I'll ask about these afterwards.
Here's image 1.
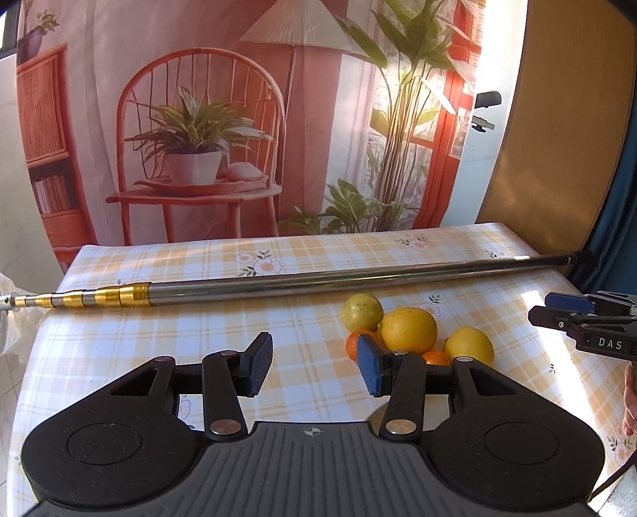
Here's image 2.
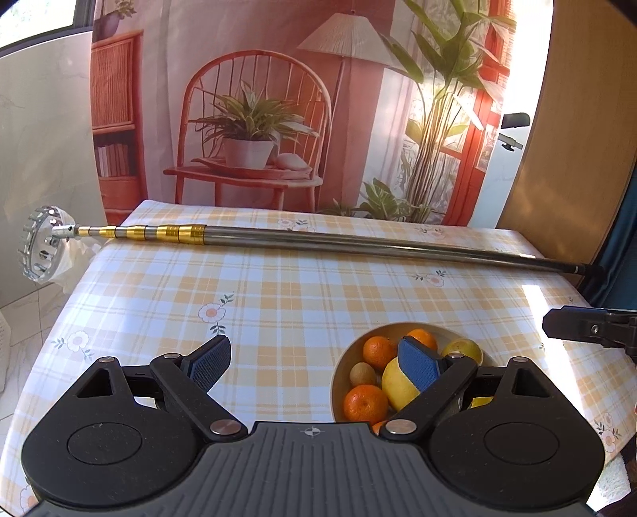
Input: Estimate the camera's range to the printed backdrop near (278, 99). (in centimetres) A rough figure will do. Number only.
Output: 67
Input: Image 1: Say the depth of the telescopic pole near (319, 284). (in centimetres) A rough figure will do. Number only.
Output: 36
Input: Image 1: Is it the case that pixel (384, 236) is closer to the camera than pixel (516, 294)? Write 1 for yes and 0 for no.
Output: 0
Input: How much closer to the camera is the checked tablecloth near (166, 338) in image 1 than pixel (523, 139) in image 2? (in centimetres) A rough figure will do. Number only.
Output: 54
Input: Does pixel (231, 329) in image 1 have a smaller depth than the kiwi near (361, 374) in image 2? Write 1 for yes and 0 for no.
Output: 0
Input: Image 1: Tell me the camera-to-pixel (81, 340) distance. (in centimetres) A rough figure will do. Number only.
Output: 26
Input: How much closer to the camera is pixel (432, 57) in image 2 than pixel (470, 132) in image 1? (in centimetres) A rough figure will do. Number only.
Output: 28
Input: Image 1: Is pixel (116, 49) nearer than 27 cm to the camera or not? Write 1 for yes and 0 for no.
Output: 0
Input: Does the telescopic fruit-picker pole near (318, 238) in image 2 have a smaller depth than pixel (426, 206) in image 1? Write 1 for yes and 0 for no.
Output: 1
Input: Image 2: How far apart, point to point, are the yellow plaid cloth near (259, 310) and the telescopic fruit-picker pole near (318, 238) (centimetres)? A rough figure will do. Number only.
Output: 15
